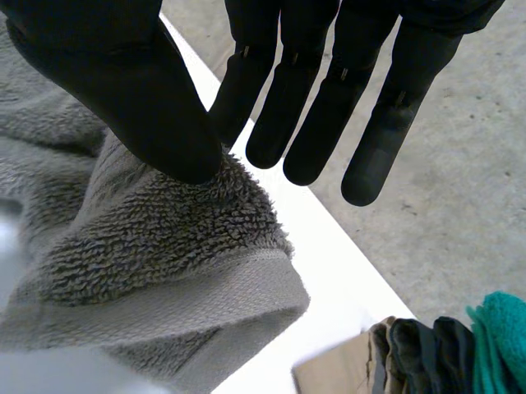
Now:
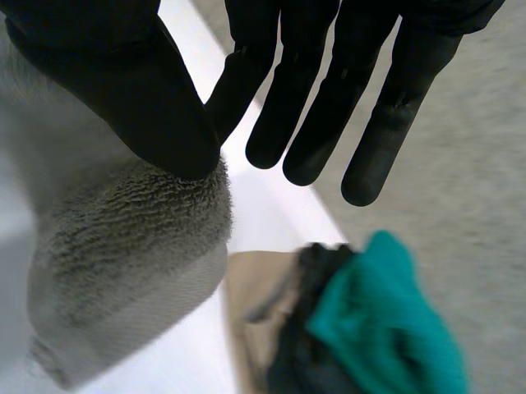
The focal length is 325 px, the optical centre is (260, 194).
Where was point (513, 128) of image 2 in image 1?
out of view
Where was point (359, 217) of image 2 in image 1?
[413, 267]
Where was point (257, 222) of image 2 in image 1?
[316, 296]
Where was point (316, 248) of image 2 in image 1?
[409, 327]
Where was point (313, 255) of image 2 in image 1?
[407, 339]
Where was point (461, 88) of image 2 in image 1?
[518, 106]
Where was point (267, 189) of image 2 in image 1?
[313, 249]
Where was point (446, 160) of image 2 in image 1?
[512, 190]
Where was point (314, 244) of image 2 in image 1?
[402, 321]
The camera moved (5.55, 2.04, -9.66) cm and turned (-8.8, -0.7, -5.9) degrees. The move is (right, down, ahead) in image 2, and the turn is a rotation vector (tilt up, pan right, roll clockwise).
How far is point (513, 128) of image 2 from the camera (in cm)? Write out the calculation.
Match in image 1: out of view, so can't triangulate
Depth: about 51.2 cm
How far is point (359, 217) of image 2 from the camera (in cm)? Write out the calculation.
Match in image 1: (413, 267)
Lens distortion: small
Corrected for the turn = (413, 267) rotated by (8.8, 0.7, 5.9) degrees = (408, 231)
Parallax in x = 408 - 359 = 49 px
Pixels from centre = 408 - 260 = 148 px
Depth = (focal length * move right - pixels from centre * move ahead) / parallax = (325 * 5.55 - 148 * (-9.66)) / 49 = (1803.75 - (-1429.68)) / 49 = 3233.43 / 49 = 66.0 cm
